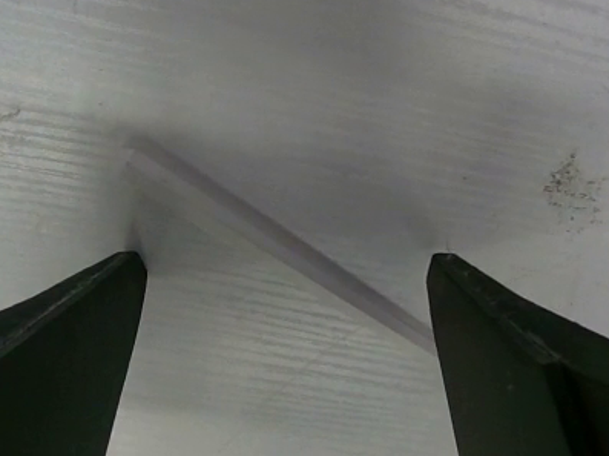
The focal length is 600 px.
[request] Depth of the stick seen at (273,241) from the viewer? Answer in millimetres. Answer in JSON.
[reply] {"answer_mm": 149}
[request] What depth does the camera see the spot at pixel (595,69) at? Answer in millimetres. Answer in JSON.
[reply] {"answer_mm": 131}
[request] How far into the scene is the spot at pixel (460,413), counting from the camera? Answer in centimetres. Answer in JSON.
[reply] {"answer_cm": 12.1}
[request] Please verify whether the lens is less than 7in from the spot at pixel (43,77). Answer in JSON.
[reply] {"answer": true}
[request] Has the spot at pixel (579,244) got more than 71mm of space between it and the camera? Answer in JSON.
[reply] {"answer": true}
